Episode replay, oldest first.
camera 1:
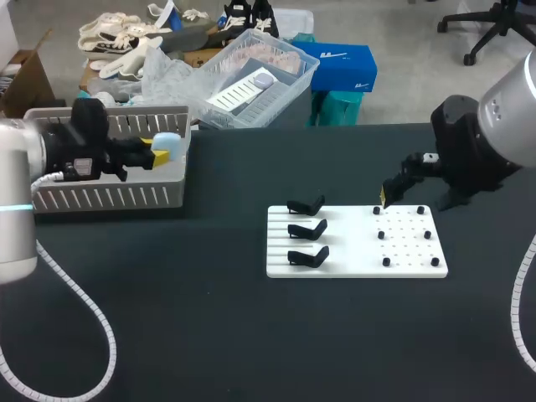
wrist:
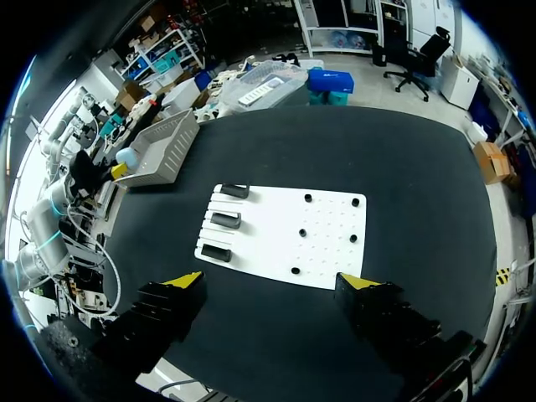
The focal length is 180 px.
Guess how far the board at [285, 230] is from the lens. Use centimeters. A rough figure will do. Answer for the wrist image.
29 centimeters.

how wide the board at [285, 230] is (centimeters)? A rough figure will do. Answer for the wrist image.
Somewhere near 16 centimeters.

